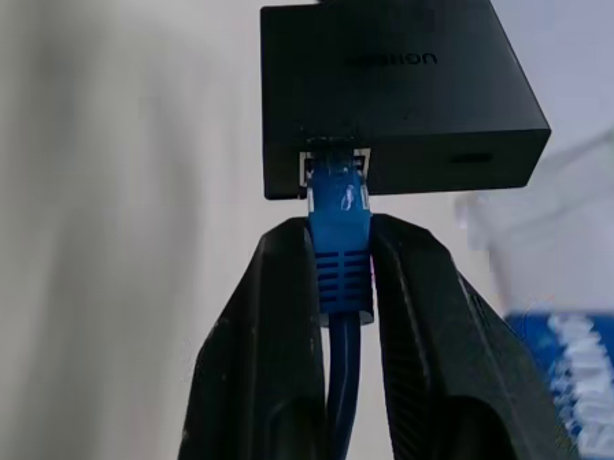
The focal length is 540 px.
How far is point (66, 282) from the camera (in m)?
0.19
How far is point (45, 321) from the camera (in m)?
0.18
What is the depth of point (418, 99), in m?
0.11
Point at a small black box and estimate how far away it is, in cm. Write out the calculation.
Pixel: (415, 82)
Edges: (262, 102), (531, 90)
Span in the image = √((531 - 262)² + (102 - 90)²) = 269 px
Actual span ≈ 5.8 cm
Distance from the camera = focal length × actual span / span in the image = 540 × 5.8 / 269 = 11.6 cm
